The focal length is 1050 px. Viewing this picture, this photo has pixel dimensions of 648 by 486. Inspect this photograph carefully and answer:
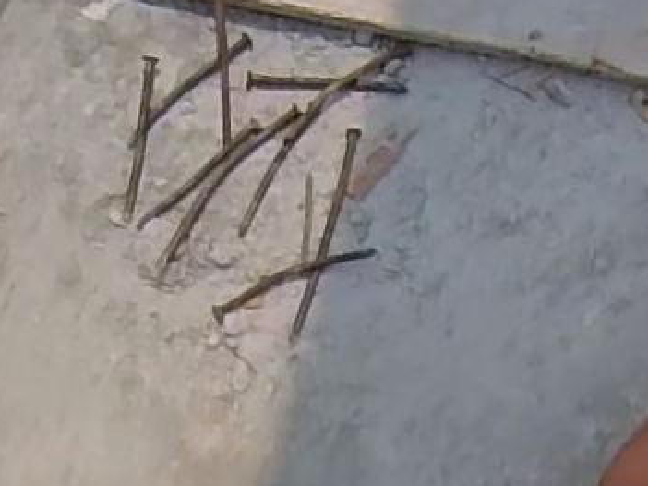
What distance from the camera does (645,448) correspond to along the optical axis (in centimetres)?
38.5

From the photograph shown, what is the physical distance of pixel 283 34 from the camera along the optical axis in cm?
50.3

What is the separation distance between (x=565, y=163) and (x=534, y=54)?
0.05 meters

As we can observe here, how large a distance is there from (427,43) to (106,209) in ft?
0.55

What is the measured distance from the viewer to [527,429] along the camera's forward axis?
47.2 cm

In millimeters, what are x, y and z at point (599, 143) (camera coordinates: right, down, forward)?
(132, -48, 494)

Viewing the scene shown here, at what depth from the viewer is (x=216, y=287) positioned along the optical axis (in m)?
0.48

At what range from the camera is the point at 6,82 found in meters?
0.50

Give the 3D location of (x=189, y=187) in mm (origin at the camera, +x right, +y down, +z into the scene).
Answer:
(-61, -25, 488)

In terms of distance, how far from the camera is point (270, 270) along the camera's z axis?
48.5 cm

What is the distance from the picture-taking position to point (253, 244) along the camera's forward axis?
0.49 metres

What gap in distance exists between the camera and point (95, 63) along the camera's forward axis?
499 millimetres

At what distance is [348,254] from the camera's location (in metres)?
0.48

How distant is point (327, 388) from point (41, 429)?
128mm

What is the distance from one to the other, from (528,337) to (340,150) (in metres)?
0.12

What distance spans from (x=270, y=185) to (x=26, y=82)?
0.12m

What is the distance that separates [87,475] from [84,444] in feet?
0.04

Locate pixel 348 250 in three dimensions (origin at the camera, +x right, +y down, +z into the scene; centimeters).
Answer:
(1.1, 0.3, 48.6)
